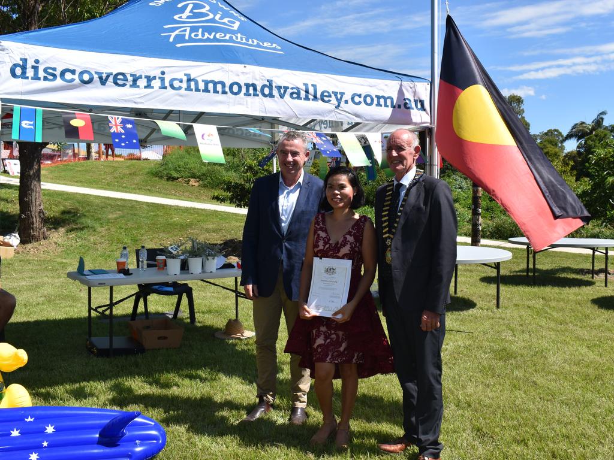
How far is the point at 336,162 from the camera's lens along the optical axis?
6.51m

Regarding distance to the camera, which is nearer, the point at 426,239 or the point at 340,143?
the point at 426,239

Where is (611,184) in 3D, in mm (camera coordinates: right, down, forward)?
(5406, -813, 10211)

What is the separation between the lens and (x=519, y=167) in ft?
13.4

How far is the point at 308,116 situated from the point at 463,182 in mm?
19528

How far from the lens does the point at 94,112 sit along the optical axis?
6.16m

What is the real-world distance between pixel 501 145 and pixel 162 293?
4.24m

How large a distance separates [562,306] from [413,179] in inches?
221

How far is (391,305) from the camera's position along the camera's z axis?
10.9 ft

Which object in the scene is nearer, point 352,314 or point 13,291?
point 352,314

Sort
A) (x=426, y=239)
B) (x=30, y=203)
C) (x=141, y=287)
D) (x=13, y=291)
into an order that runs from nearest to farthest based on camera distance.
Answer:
(x=426, y=239), (x=141, y=287), (x=13, y=291), (x=30, y=203)

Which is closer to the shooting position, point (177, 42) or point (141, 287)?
point (177, 42)

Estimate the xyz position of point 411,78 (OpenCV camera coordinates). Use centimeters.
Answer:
(105, -152, 577)

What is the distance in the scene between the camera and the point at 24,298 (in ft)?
27.4

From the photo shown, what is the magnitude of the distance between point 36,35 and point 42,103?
1.33 meters

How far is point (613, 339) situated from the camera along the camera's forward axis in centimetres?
621

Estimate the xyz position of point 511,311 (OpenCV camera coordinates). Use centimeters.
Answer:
(273, 108, 768)

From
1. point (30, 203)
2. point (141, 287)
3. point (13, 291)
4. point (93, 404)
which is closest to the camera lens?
point (93, 404)

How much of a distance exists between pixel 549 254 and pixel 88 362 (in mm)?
10873

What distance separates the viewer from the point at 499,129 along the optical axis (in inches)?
166

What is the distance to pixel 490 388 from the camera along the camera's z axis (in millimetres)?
4684

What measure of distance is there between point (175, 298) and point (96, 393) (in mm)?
4043

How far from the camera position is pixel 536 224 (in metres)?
3.90
